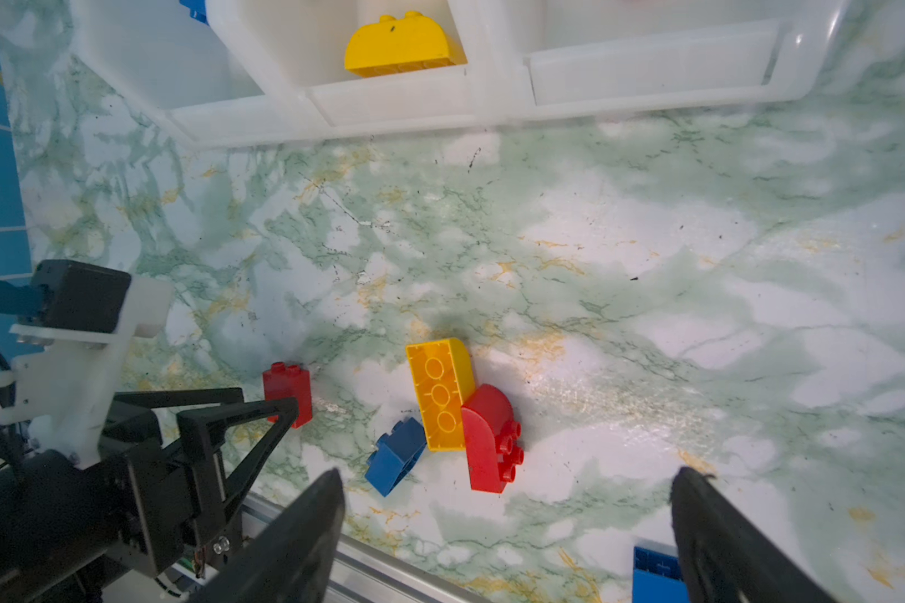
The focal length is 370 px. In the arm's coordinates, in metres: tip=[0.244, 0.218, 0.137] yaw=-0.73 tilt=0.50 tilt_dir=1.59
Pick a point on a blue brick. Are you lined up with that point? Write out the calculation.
Blue brick: at (400, 446)
Going straight down, the gripper lands at: (578, 347)
Gap right in the image: about -0.108 m
Gap up in the image: about -0.066 m
Image right, in the arm's axes = (cos(yaw), sin(yaw)) = (cos(-0.73), sin(-0.73)) = (0.745, -0.667)
Image up, in the arm's axes = (-sin(yaw), cos(yaw)) = (0.667, 0.745)
Move = gap right * image right + gap up * image up = -0.108 * (0.745, -0.667) + (-0.066) * (0.667, 0.745) = (-0.124, 0.023) m
Target = tip + move = (0.244, 0.218) + (-0.124, 0.023) = (0.120, 0.241) m
Distance to move = sqrt((-0.124)^2 + 0.023^2) = 0.126 m
Lined up (within 0.02 m)? 0.126 >= 0.02, so no
